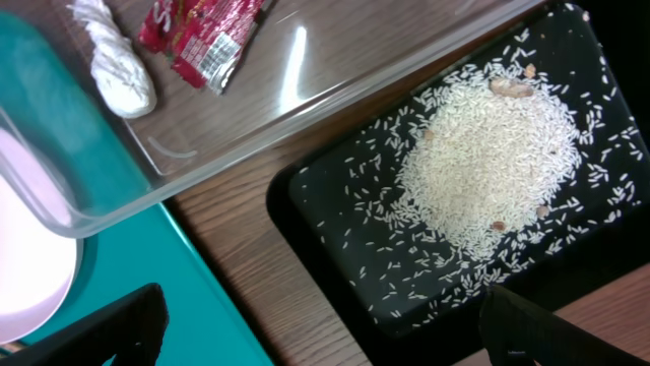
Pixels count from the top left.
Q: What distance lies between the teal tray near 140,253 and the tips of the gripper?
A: roughly 9.0in
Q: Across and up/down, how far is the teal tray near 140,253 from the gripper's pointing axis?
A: Move 5.9in left and 3.7in down.
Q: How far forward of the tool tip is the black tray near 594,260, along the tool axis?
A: Approx. 5.1in.
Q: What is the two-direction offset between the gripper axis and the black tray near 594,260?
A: You'd move 8.1in right and 3.4in down.
